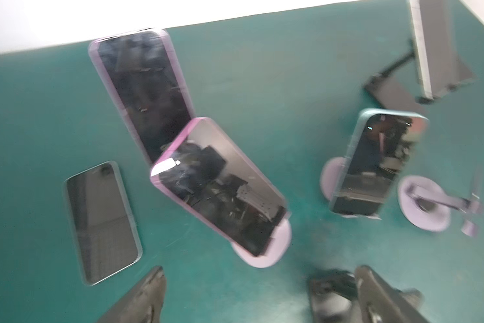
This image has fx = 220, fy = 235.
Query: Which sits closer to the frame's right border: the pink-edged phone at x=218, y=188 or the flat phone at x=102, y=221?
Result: the pink-edged phone
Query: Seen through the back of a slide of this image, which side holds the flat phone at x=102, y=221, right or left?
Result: right
